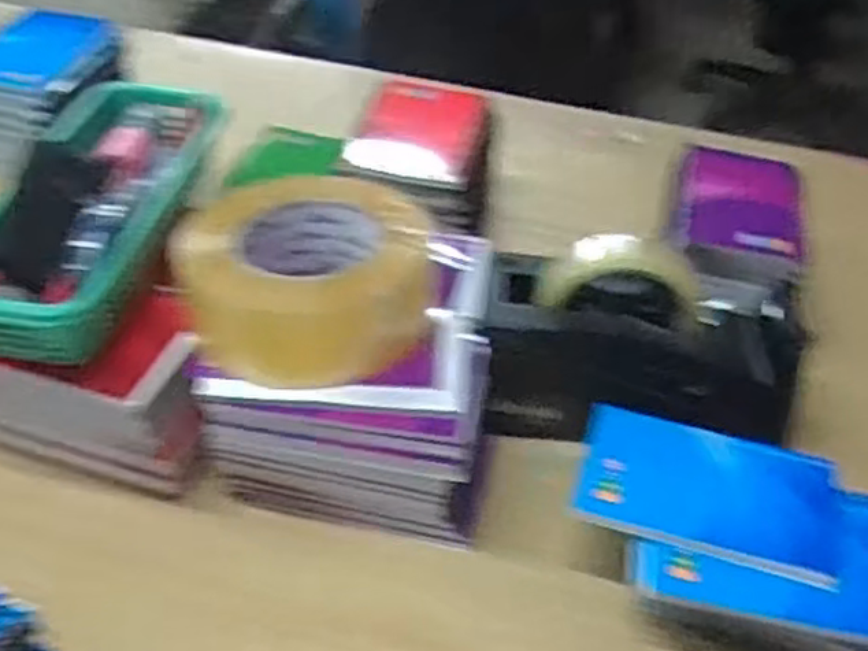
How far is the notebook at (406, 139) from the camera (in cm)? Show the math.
Edge pixels: (360, 122), (482, 143)
True size ≈ 9.2 cm
Size in pixels = √((482 − 360)² + (143 − 122)²) = 124 px
Focal length ≈ 920 px
Distance = focal length × true size / size in pixels = 920 × 9.2 / 124 = 68.3 cm
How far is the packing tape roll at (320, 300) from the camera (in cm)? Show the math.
Edge pixels: (172, 277), (434, 277)
True size ≈ 13.9 cm
Size in pixels = 434 − 172 = 262 px
Distance = focal length × true size / size in pixels = 920 × 13.9 / 262 = 48.8 cm
